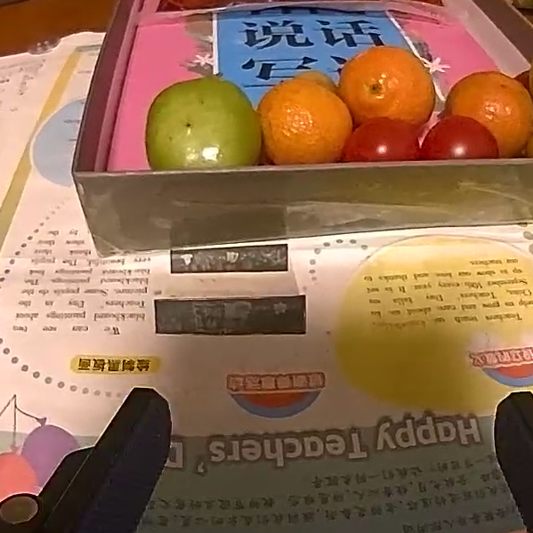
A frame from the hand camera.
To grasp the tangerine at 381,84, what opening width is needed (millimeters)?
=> 39 mm
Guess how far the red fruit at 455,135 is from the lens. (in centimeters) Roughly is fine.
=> 20 cm
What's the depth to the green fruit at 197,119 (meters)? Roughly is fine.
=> 0.18 m
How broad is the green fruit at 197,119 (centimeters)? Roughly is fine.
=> 4 cm
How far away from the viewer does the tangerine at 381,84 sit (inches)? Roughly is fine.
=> 8 in
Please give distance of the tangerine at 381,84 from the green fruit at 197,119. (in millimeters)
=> 76 mm
